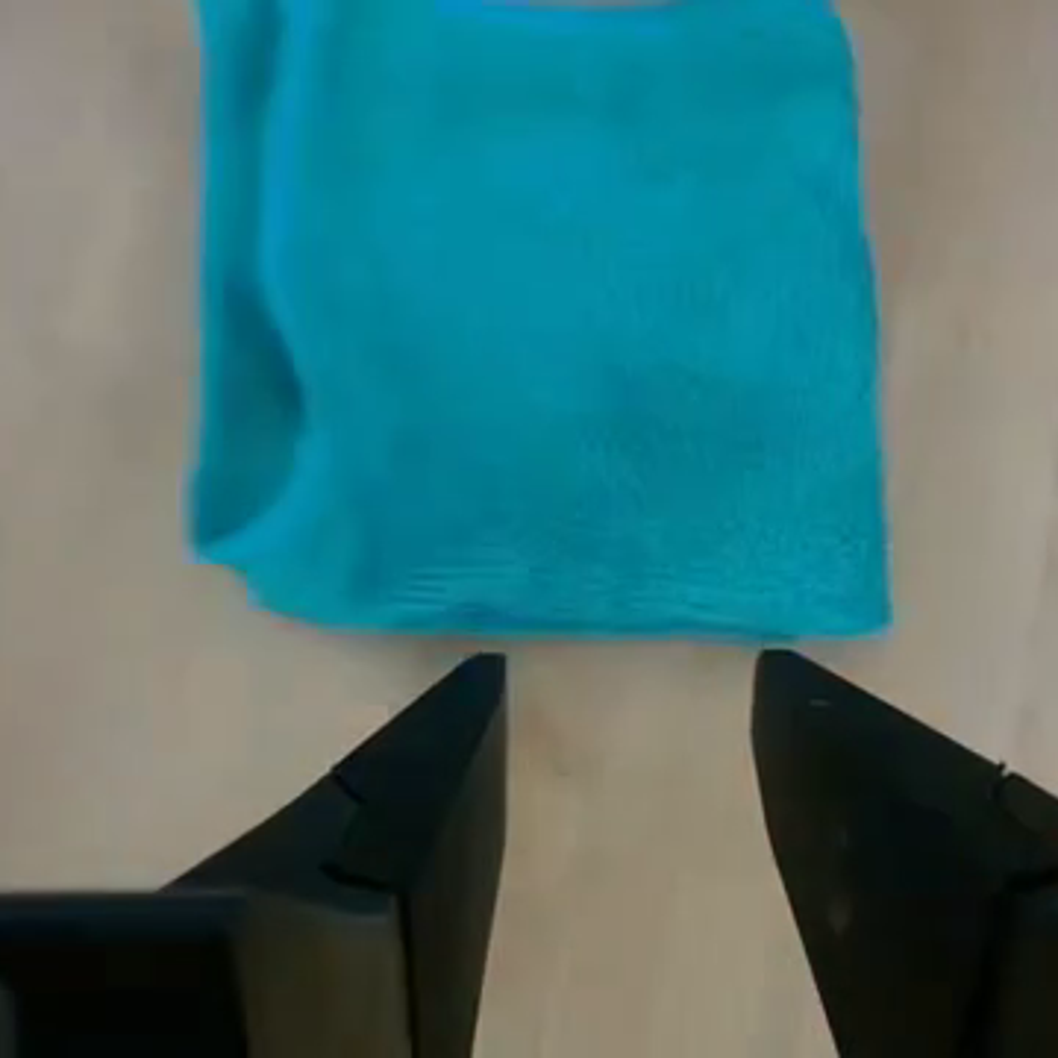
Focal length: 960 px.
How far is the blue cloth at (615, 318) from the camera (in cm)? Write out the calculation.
True size ≈ 15.4 cm
Edges: (204, 318), (874, 318)
Size in pixels = 874 − 204 = 670 px
Depth = focal length × true size ÷ size in pixels = 960 × 15.4 ÷ 670 = 22.1 cm
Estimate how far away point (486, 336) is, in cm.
21.1
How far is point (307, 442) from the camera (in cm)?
20.4
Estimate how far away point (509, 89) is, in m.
0.22
